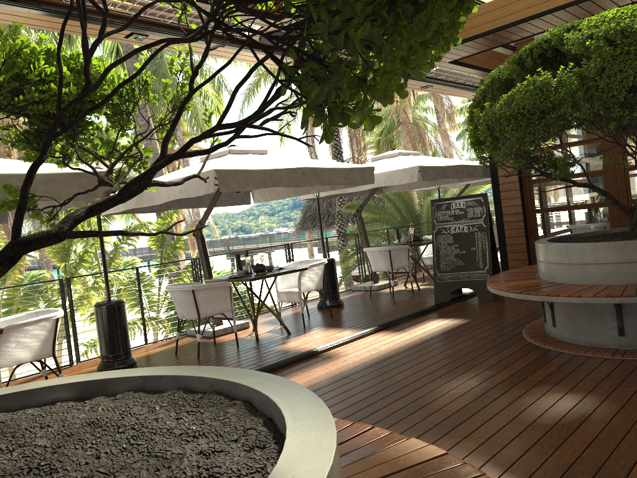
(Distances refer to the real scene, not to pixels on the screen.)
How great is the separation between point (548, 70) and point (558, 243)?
156 centimetres

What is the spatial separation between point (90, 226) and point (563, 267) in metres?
11.0

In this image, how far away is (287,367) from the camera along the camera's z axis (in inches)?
197

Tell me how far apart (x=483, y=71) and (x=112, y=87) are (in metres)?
6.01

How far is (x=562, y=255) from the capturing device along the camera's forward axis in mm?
4605

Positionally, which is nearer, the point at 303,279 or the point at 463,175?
the point at 303,279

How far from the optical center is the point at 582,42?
3.91m

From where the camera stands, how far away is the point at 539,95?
3894 mm

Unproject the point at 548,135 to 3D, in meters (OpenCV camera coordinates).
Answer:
(1.66, -0.67, 3.98)

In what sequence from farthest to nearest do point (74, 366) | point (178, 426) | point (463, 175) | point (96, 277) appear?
point (96, 277), point (463, 175), point (74, 366), point (178, 426)

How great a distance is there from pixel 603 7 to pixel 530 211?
11.9 ft

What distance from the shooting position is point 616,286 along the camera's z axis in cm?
418

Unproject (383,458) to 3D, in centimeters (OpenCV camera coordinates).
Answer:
(20, 72, 172)

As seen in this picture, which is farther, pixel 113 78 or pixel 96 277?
pixel 96 277

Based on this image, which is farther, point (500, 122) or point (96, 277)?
point (96, 277)

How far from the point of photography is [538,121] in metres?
3.94

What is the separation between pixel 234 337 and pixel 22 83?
5.03 meters

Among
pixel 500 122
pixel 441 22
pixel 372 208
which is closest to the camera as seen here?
pixel 441 22

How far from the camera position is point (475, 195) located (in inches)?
290

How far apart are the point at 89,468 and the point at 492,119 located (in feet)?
12.5

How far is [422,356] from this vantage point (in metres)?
4.84

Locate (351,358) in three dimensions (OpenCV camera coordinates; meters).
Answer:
(0.30, 1.19, 5.04)

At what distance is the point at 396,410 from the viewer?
11.8 ft
